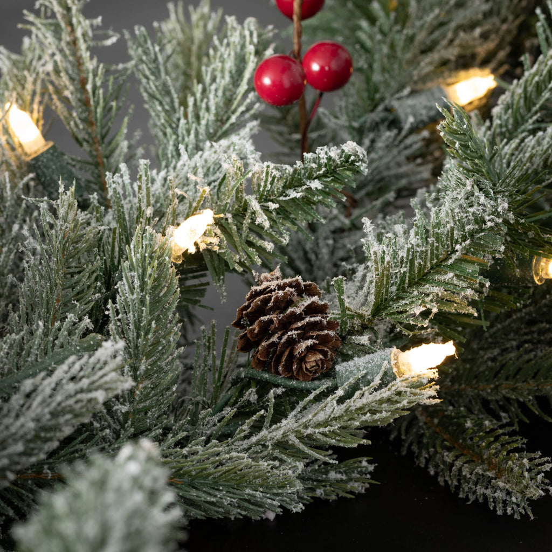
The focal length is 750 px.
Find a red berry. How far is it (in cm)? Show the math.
Location: (280, 80)
Edge pixels: (256, 69), (303, 91)
Size in the image = √((303 − 256)² + (91 − 69)²) = 52 px
Actual size ≈ 1.5 cm
Depth = focal length × actual size / size in the image = 750 × 1.5 / 52 = 21.6 cm
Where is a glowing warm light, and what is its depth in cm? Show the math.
Location: (420, 358)
Edge pixels: (392, 367), (455, 347)
Size in the image = √((455 − 392)² + (367 − 347)²) = 66 px
Actual size ≈ 1.5 cm
Depth = focal length × actual size / size in the image = 750 × 1.5 / 66 = 17.0 cm
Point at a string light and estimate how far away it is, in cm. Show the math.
Location: (434, 96)
Edge pixels: (396, 117), (493, 76)
Size in the image = √((493 − 396)² + (117 − 76)²) = 105 px
Actual size ≈ 3.4 cm
Depth = focal length × actual size / size in the image = 750 × 3.4 / 105 = 24.3 cm
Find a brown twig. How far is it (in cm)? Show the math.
Location: (90, 111)
Edge pixels: (68, 21), (110, 207)
Size in the image = √((110 − 68)² + (207 − 21)²) = 191 px
Actual size ≈ 5.5 cm
Depth = focal length × actual size / size in the image = 750 × 5.5 / 191 = 21.6 cm
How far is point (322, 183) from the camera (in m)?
0.185
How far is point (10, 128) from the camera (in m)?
0.209
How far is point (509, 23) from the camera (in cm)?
27.5
